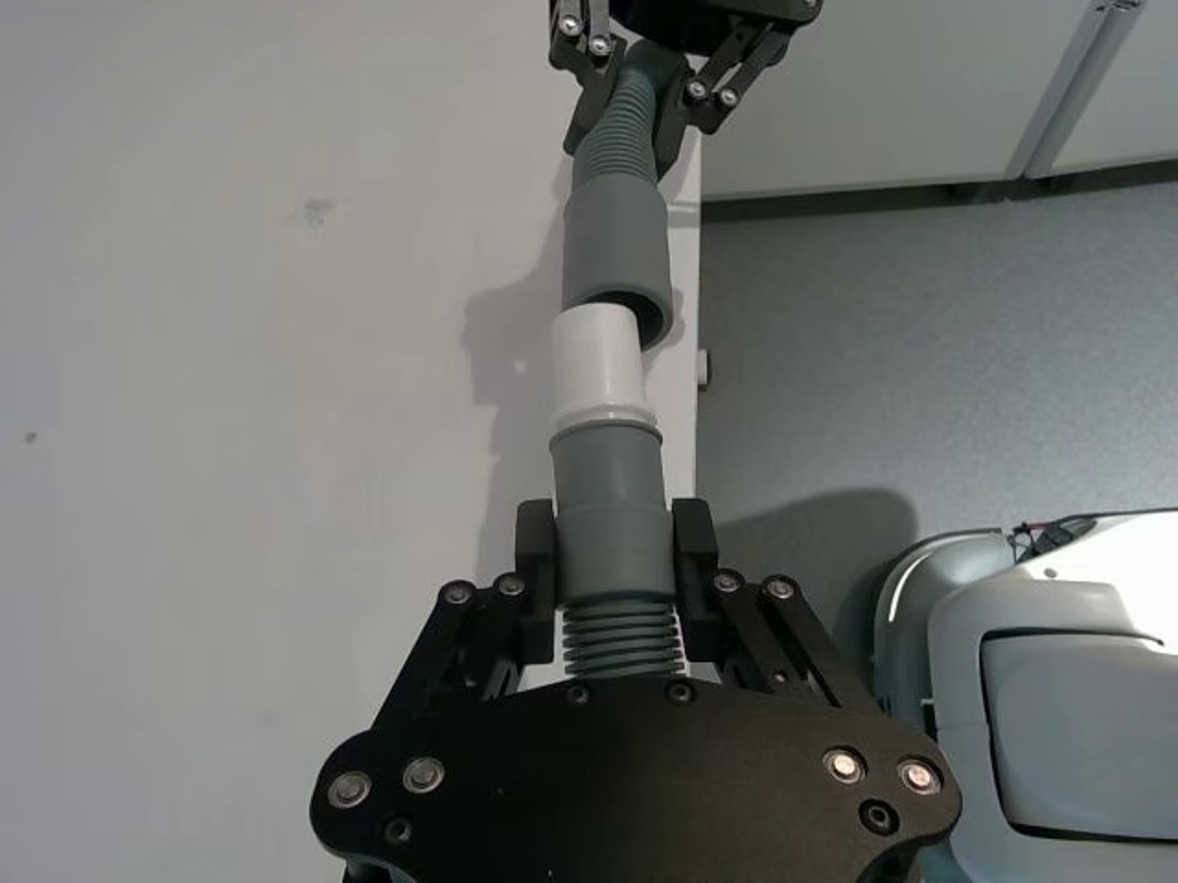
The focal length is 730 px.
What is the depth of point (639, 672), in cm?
15.2
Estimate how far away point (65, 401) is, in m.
0.31
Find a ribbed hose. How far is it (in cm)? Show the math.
Pixel: (615, 639)
Endpoints: (564, 640), (676, 637)
Size in pixels = √((676 − 564)² + (640 − 637)²) = 112 px
True size ≈ 2.4 cm
Distance from the camera = focal length × true size / size in pixels = 730 × 2.4 / 112 = 15.6 cm
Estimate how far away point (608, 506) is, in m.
0.16
